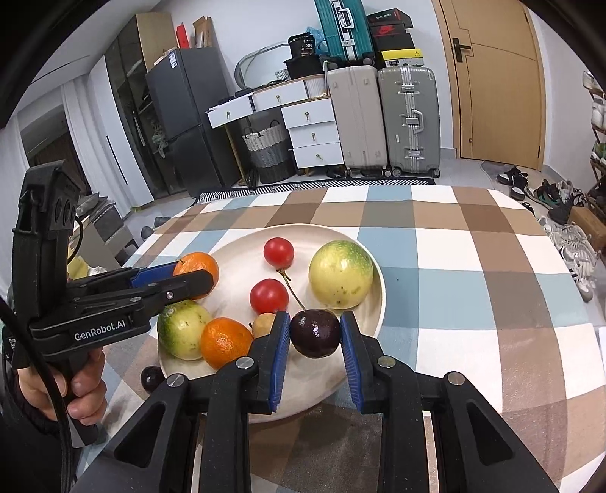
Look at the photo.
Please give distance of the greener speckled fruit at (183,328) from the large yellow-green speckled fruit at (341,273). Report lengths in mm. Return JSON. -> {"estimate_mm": 129}
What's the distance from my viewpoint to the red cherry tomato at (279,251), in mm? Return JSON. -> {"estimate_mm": 237}
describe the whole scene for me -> a table with a brown, blue and white checkered cloth holds a pale plate of round fruits, with two black grippers working around it and a hand gripping the left one. behind it there's a dark fridge, a white desk with drawers, and some suitcases stacked against the wall. a wooden door and a bunch of shoes are over on the right.
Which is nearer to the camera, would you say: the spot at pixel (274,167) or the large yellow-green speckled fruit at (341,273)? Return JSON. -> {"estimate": "large yellow-green speckled fruit at (341,273)"}
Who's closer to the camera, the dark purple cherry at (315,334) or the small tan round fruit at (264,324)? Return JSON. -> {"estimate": "dark purple cherry"}
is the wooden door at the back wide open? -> no, it's shut
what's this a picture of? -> a black gripper with blue-lined fingertips holds a dark cherry by a plate of fruit on a checkered tablecloth, while another handheld gripper reaches in from the left.
